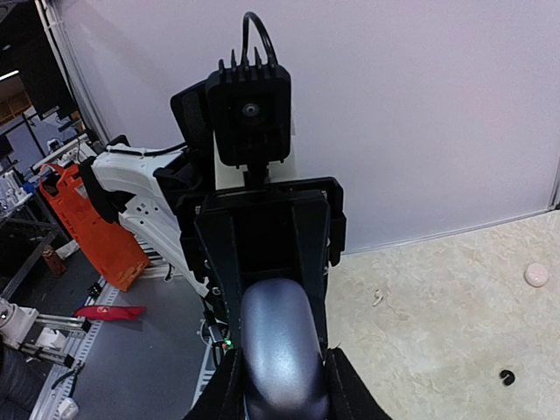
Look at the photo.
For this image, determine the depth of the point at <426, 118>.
Close to 49.1 cm.
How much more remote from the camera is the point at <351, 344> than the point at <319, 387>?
Roughly 37.8 cm.
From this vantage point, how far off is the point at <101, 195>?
Approximately 41.9 cm.
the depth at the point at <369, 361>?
The depth is 41.8 cm.
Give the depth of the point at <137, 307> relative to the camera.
The depth is 64.8 cm.
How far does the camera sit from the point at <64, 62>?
44.4 cm from the camera.
